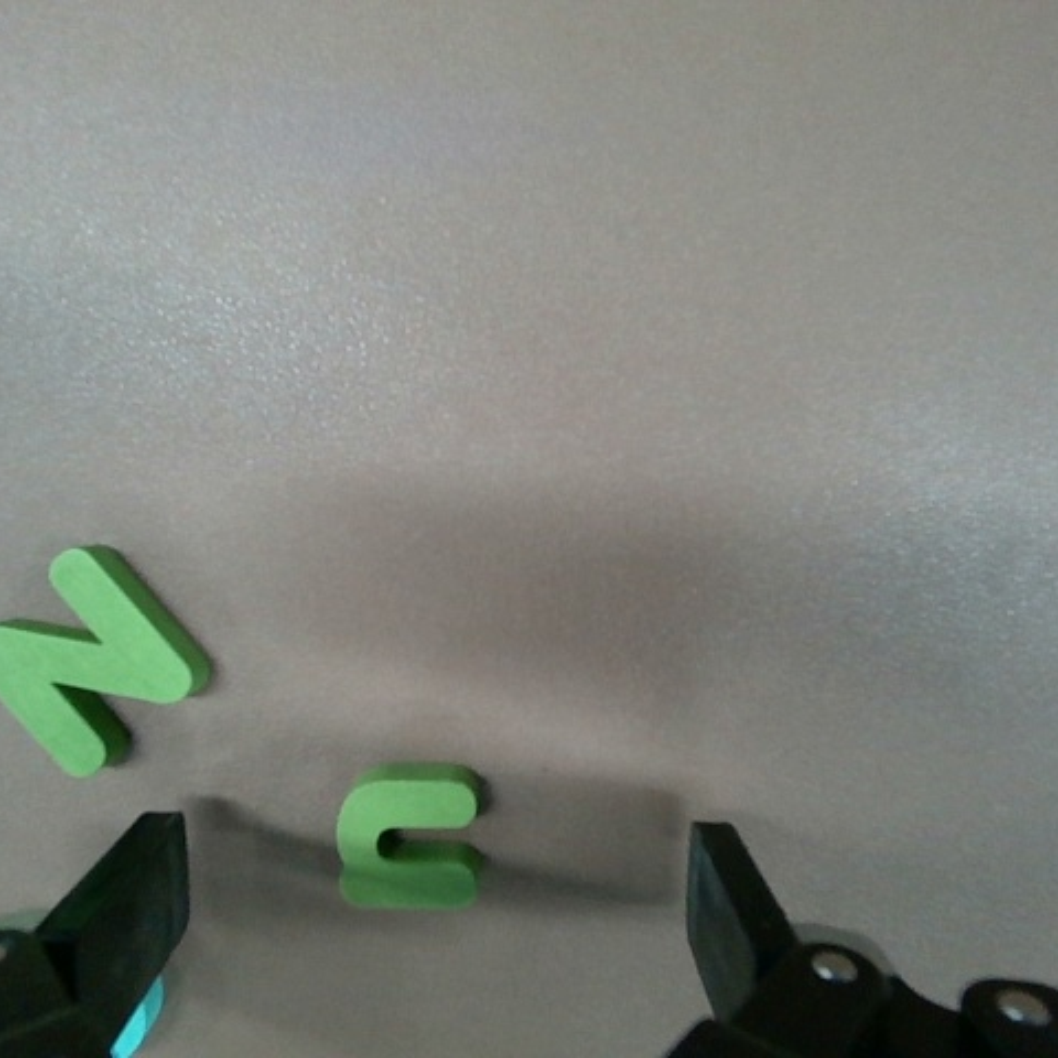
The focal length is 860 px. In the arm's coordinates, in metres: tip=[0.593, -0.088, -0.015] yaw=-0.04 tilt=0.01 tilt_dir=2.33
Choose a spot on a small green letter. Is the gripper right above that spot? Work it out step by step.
Small green letter: pixel (362, 834)
Going straight down, the gripper lands at: (438, 861)
Error right in the picture ≈ -0.012 m
Error up in the picture ≈ 0.014 m
Picture right, in the arm's axes = (cos(yaw), sin(yaw)) = (cos(-0.04), sin(-0.04)) = (0.999, -0.040)
Picture up, in the arm's axes = (-sin(yaw), cos(yaw)) = (0.040, 0.999)
Move = error right · picture right + error up · picture up = -0.012 · (0.999, -0.040) + 0.014 · (0.040, 0.999) = (-0.011, 0.014) m
New position = tip + move = (0.593, -0.088) + (-0.011, 0.014) = (0.582, -0.074) m
Distance to move = √((-0.011)² + 0.014²) = 0.018 m
Lined up (within 0.02 m)? 0.018 < 0.02, so yes
